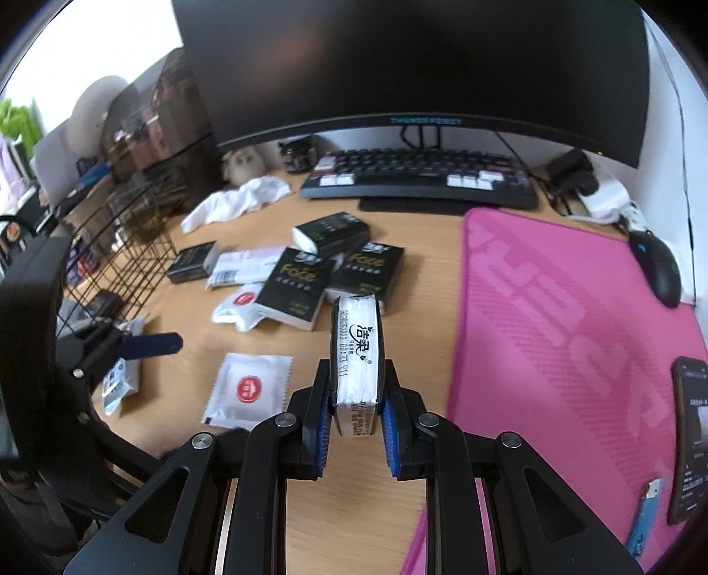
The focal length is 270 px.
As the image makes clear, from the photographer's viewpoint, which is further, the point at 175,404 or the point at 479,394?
the point at 175,404

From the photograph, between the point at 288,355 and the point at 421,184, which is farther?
the point at 421,184

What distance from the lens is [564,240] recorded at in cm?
23.7

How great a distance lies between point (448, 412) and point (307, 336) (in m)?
0.12

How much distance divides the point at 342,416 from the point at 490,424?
0.11m

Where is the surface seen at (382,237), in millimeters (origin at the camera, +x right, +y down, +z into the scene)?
(32, -64, 287)

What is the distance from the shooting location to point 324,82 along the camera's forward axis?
233mm

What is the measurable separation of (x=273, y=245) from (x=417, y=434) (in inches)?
11.26

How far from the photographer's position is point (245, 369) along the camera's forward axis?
0.20 m

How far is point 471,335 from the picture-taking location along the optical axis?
0.19 metres

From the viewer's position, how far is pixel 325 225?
27.3cm

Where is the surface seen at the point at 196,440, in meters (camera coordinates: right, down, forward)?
(-0.046, 0.042, 0.062)

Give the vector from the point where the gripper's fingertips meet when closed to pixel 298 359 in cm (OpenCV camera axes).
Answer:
(-4.3, 1.1, 7.5)

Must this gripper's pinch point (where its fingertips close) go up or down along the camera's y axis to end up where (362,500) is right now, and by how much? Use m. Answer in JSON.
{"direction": "down", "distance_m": 0.085}

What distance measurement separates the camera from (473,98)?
0.21m

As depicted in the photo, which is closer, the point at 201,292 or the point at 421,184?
the point at 201,292

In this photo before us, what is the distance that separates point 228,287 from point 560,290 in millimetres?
333

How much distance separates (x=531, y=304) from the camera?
195 millimetres

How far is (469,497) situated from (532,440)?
13.1cm

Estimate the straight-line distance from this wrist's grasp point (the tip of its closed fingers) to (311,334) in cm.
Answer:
9.6

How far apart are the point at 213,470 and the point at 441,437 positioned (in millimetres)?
64

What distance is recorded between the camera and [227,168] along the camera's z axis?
455 mm

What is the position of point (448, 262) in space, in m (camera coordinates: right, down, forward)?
(0.091, -0.033, 0.248)

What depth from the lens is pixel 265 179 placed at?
0.41m

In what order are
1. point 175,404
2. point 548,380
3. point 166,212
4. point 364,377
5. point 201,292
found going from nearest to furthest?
point 364,377 → point 548,380 → point 175,404 → point 201,292 → point 166,212

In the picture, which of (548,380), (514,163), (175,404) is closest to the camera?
(548,380)

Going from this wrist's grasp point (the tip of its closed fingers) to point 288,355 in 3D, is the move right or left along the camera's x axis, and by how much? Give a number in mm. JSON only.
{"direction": "left", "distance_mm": 52}
